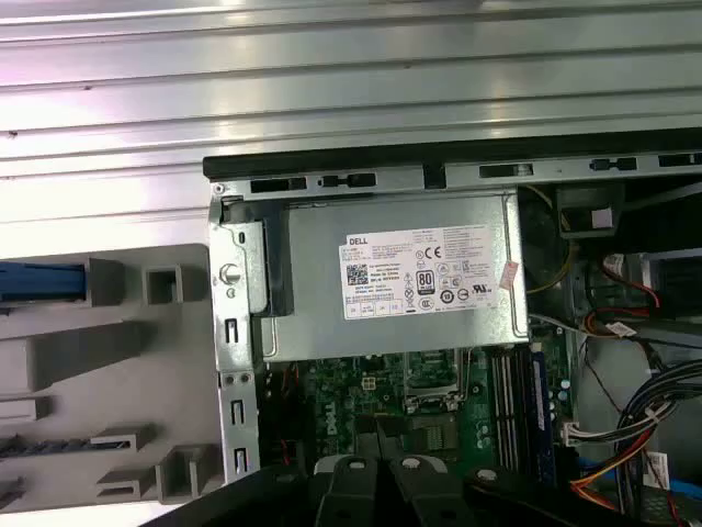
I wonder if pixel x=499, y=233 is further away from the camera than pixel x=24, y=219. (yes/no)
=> no
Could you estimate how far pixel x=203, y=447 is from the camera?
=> 36.1 cm
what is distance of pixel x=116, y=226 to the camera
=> 37.6 cm
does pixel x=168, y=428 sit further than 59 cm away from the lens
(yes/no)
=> no
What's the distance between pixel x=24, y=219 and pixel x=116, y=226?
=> 8.1 cm
